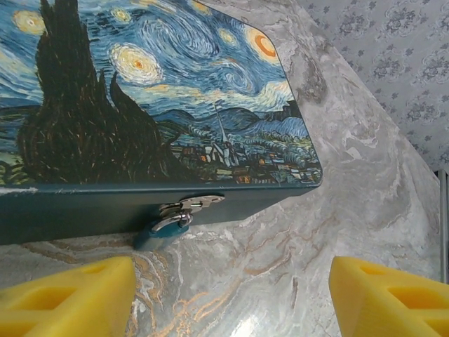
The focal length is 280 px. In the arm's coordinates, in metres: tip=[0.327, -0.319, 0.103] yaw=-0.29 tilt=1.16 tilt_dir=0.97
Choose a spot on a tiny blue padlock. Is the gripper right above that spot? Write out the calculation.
Tiny blue padlock: at (159, 233)
Going straight down, the gripper lands at: (139, 301)
Gap right in the picture ≈ -0.004 m
Gap up in the picture ≈ 0.030 m
Picture right, in the arm's axes = (cos(yaw), sin(yaw)) = (cos(-0.29), sin(-0.29)) = (0.958, -0.286)
Picture up, in the arm's axes = (-sin(yaw), cos(yaw)) = (0.286, 0.958)
Move = gap right * picture right + gap up * picture up = -0.004 * (0.958, -0.286) + 0.030 * (0.286, 0.958) = (0.005, 0.030) m
Target = tip + move = (0.327, -0.319) + (0.005, 0.030) = (0.332, -0.289) m
Distance to move = sqrt(0.005^2 + 0.030^2) = 0.030 m
Lined up (within 0.02 m)? 0.030 >= 0.02, so no
